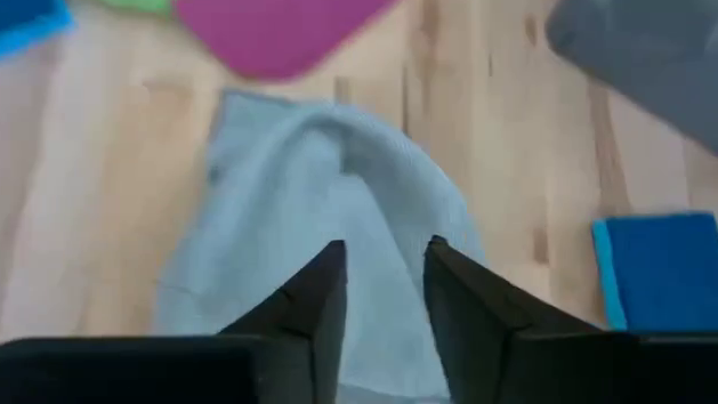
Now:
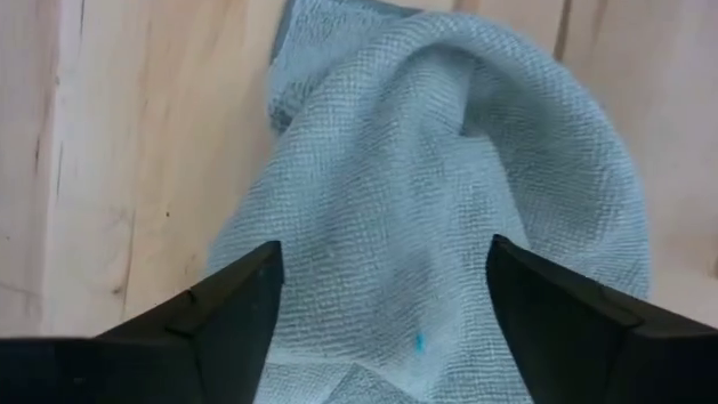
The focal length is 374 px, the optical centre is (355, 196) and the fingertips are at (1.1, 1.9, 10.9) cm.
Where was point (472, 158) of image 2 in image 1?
[349, 188]
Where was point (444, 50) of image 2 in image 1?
[324, 127]
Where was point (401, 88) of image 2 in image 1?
[298, 150]
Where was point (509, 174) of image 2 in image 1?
[376, 197]
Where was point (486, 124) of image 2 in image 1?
[359, 170]
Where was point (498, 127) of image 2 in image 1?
[367, 171]
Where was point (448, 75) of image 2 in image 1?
[328, 141]
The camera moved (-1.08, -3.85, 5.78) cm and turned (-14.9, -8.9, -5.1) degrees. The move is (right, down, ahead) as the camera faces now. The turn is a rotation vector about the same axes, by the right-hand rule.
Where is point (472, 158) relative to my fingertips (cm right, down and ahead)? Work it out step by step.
Match in image 1: (349, 188)
Lens distortion: small
Corrected for the turn = (349, 188) rotated by (14.9, 8.9, 5.1) degrees = (414, 89)
Parallax in y = 89 - 158 = -69 px
Pixels from centre = 89 - 196 = -107 px
Depth = (focal length * move down - pixels from centre * move ahead) / parallax = (374 * (-3.85) - (-107) * 5.78) / (-69) = (-1439.9 - (-618.46)) / (-69) = -821.44 / (-69) = 11.9 cm
Right of the camera = (x - centre x) * depth / focal length = (472 - 355) * 11.9 / 374 = 3.7 cm
Down from the camera = (y - centre y) * depth / focal length = (158 - 196) * 11.9 / 374 = -1.2 cm
Offset = (right, down, depth) - fingertips = (3.7, -1.2, 11.9) - (1.1, 1.9, 10.9) = (2.6, -3.1, 1.0) cm
Would closing now pinch that exact spot? no
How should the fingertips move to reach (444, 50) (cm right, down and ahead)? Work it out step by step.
Match in image 1: (324, 127)
Lens distortion: small
Corrected for the turn = (324, 127) rotated by (14.9, 8.9, 5.1) degrees = (394, 19)
Parallax in x = 394 - 444 = -50 px
Pixels from centre = 394 - 355 = 39 px
Depth = (focal length * move right - pixels from centre * move ahead) / parallax = (374 * (-1.08) - 39 * 5.78) / (-50) = (-403.92 - 225.42) / (-50) = -629.34 / (-50) = 12.6 cm
Right of the camera = (x - centre x) * depth / focal length = (444 - 355) * 12.6 / 374 = 3.0 cm
Down from the camera = (y - centre y) * depth / focal length = (50 - 196) * 12.6 / 374 = -4.9 cm
Offset = (right, down, depth) - fingertips = (3.0, -4.9, 12.6) - (1.1, 1.9, 10.9) = (1.9, -6.8, 1.7) cm
Would closing now pinch that exact spot? no
